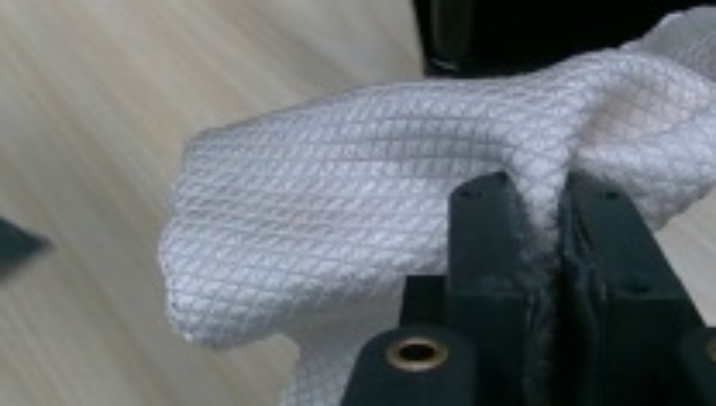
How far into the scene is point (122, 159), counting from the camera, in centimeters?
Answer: 28.9 centimeters
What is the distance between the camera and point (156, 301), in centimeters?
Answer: 25.6 centimeters
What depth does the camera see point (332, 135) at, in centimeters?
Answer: 12.6 centimeters
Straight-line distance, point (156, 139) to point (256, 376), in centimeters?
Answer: 10.5 centimeters
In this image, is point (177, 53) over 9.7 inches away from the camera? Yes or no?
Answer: Yes
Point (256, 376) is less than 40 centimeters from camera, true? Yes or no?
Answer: Yes
